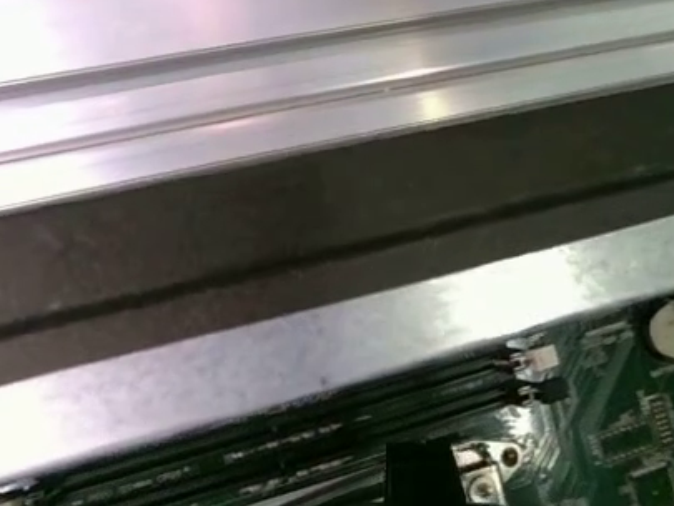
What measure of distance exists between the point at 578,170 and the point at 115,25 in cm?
20.6

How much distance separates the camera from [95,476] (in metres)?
0.187

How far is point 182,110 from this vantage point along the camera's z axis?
0.224m

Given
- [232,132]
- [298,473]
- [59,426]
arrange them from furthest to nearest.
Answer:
[232,132] → [298,473] → [59,426]

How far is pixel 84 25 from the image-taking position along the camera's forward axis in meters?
0.222

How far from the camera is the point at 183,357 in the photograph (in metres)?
0.050

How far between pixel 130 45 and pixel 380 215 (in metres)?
0.199

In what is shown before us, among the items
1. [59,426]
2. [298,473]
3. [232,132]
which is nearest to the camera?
[59,426]

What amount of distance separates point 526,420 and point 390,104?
11.6cm

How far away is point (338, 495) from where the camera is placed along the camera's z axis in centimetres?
19.5

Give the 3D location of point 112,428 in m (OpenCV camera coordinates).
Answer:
(-0.016, 0.012, 0.049)

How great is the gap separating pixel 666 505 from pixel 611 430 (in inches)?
1.20

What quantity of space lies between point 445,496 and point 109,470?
10.5cm

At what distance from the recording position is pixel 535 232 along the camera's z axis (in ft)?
0.181

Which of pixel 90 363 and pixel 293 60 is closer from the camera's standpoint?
pixel 90 363

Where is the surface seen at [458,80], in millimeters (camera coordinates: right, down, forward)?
(45, -64, 238)

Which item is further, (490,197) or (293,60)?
(293,60)

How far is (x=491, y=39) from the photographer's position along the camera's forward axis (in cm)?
24.3

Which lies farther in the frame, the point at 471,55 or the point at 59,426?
the point at 471,55

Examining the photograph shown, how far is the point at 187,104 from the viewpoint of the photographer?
0.225 m

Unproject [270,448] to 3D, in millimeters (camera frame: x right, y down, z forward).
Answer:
(-19, 56, 194)

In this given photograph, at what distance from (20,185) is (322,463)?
127mm

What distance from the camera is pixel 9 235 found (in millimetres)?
48
